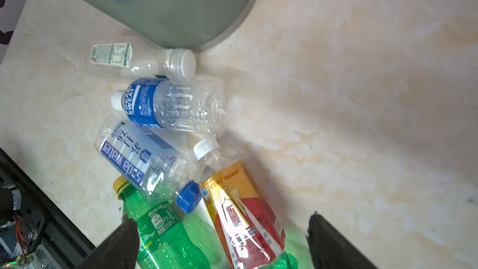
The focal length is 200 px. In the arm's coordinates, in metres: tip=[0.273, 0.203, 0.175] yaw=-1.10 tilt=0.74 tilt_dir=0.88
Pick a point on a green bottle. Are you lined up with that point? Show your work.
Green bottle: pixel (172, 261)
Going straight down, the gripper lands at: (266, 182)
Offset right in the image: about -0.098 m
Offset up in the image: about -0.076 m
Image right, in the arm's axes = (cos(yaw), sin(yaw)) = (cos(-1.10), sin(-1.10)) = (0.454, -0.891)
Image up, in the arm's axes = (-sin(yaw), cos(yaw)) = (0.891, 0.454)
Move = offset right * image right + offset up * image up = -0.098 * (0.454, -0.891) + (-0.076) * (0.891, 0.454) = (-0.112, 0.053) m
Goal = tip + move = (0.273, 0.203) + (-0.112, 0.053) = (0.161, 0.256) m
Distance to move = sqrt((-0.112)^2 + 0.053^2) = 0.124 m
Lined up (within 0.02 m)? 0.124 >= 0.02, so no
